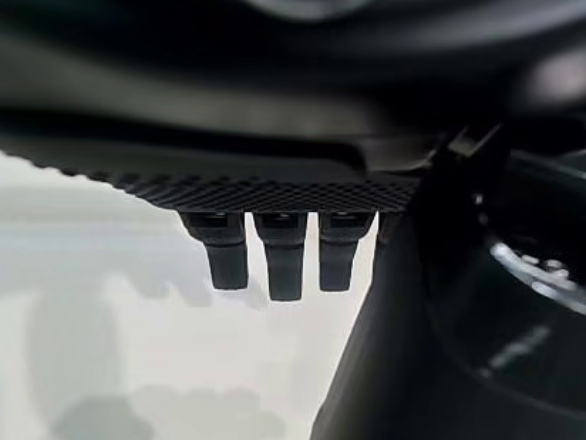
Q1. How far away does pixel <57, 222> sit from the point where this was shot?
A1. About 9.4 inches

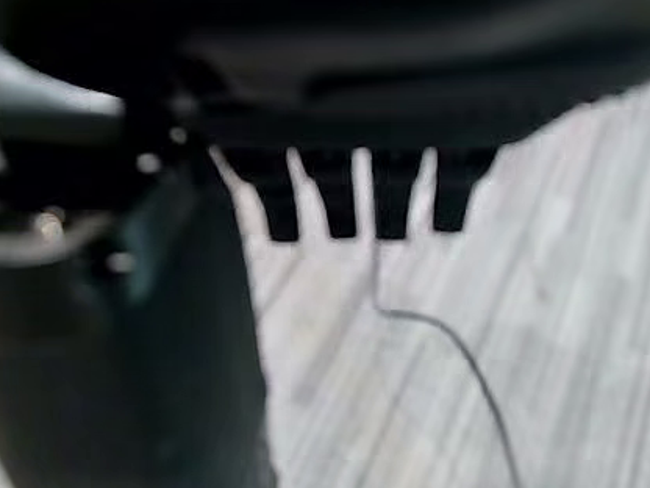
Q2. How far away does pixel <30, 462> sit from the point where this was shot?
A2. About 3.2 inches

